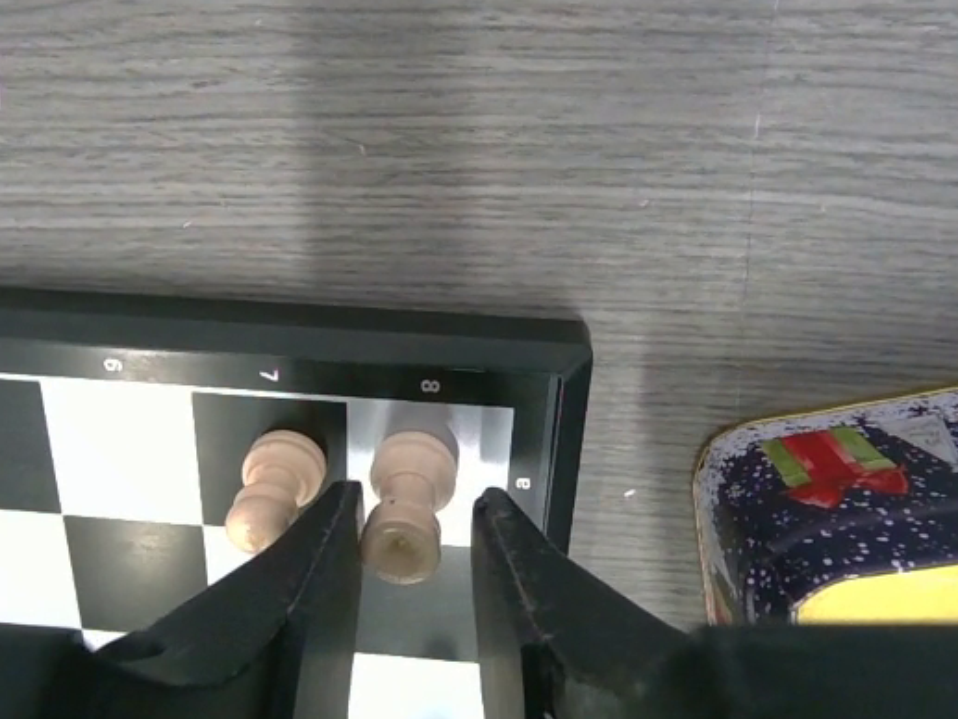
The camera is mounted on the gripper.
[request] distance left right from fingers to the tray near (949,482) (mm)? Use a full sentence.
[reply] Lining my fingers up with the tray near (949,482) takes a sideways move of 91 mm to the right.
